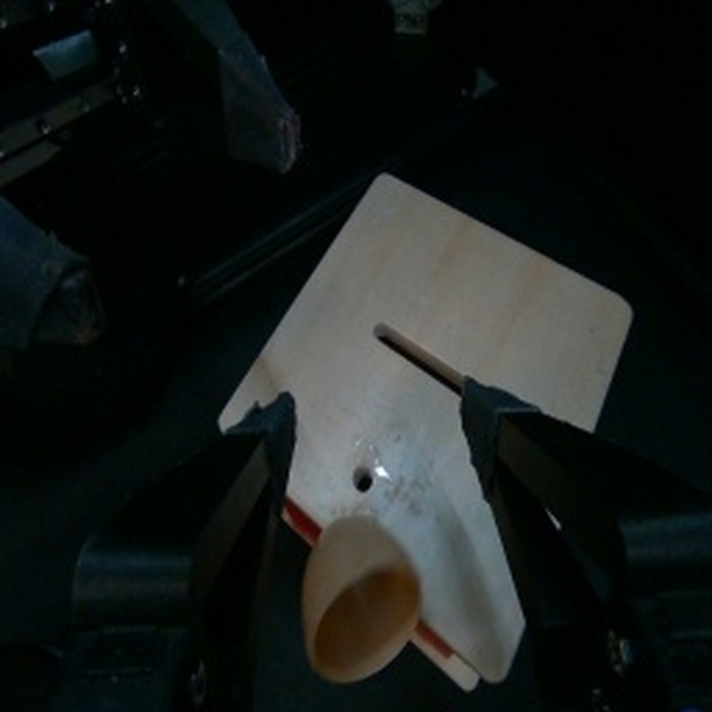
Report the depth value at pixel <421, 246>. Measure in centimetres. Depth: 25.6 centimetres.
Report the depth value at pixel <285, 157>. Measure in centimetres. Depth: 13.0 centimetres.
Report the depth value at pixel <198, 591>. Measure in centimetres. Depth: 7.3 centimetres.
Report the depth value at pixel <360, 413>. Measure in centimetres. Depth: 21.6 centimetres.
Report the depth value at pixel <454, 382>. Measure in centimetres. Depth: 22.1 centimetres.
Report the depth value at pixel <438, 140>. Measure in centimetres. Depth: 44.2 centimetres.
